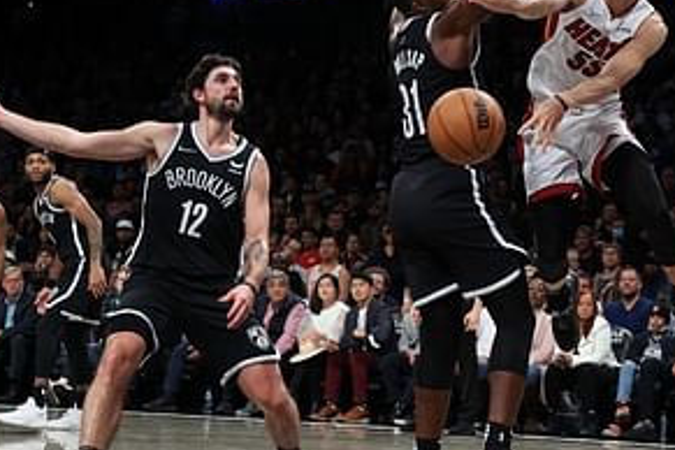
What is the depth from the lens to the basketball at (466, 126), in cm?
594.7
